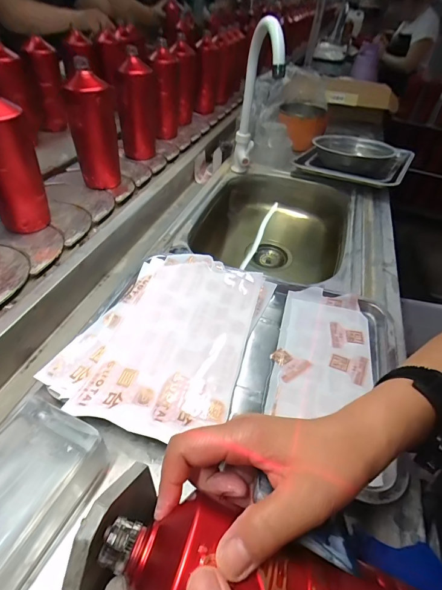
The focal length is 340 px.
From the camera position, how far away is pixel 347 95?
3.967 ft

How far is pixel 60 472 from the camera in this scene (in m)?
0.287

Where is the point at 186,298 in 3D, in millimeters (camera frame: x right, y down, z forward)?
(-52, 6, 507)

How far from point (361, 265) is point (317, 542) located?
1.615 ft

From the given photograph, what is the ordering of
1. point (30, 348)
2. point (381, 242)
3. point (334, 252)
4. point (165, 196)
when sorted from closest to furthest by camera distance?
point (30, 348), point (381, 242), point (165, 196), point (334, 252)

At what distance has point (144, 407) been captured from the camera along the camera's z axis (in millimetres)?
366

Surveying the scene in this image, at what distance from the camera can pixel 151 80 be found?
2.554 feet

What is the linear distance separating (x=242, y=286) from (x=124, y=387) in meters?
0.230

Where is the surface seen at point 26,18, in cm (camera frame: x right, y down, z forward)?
(-74.3, -105.7, 130.5)

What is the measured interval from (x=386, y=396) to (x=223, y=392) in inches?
7.42

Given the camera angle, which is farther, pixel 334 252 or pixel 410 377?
pixel 334 252

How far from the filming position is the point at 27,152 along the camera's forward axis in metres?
0.517

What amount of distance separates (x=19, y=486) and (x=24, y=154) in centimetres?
45.8

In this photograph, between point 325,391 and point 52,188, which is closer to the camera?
point 325,391

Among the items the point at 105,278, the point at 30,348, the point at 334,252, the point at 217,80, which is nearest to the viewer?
the point at 30,348

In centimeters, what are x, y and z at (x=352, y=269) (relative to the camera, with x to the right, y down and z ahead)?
(22.9, -4.5, 59.1)

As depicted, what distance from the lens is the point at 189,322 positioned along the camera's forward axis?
47.5 cm

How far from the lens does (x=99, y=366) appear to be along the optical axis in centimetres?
40.6

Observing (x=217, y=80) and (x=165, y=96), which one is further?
(x=217, y=80)

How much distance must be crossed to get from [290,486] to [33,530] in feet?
0.707

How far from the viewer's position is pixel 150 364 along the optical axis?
41.5 cm

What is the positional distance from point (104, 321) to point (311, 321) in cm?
28.8

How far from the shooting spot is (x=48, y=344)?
0.478m
